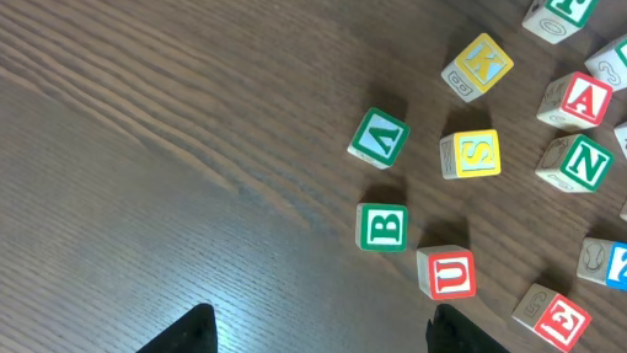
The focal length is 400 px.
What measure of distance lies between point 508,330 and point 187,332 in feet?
0.920

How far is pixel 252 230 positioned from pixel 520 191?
199mm

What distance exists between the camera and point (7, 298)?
11.28 inches

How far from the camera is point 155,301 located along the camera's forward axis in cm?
28.7

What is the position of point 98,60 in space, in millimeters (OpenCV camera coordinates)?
(-156, -84, 294)

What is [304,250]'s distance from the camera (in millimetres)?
288

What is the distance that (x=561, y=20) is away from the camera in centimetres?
26.9

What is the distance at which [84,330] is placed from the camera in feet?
0.938

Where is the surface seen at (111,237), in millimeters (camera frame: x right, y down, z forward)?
(-146, 45, 288)

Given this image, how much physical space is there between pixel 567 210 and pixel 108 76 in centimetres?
35.1

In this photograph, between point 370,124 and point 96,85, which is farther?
point 96,85

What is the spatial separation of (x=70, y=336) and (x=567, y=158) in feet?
1.206

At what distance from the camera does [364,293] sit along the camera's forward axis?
28.7 centimetres

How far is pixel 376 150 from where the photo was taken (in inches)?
10.29

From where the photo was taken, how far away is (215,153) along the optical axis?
0.291 m

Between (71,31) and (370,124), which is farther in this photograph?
(71,31)

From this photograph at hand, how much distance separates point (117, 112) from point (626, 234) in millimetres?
386

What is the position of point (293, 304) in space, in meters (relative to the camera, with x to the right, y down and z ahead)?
(-0.014, 0.092, 0.287)

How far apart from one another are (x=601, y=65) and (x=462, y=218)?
5.78 inches

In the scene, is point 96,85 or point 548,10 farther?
point 96,85

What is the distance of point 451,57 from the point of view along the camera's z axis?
0.968 feet
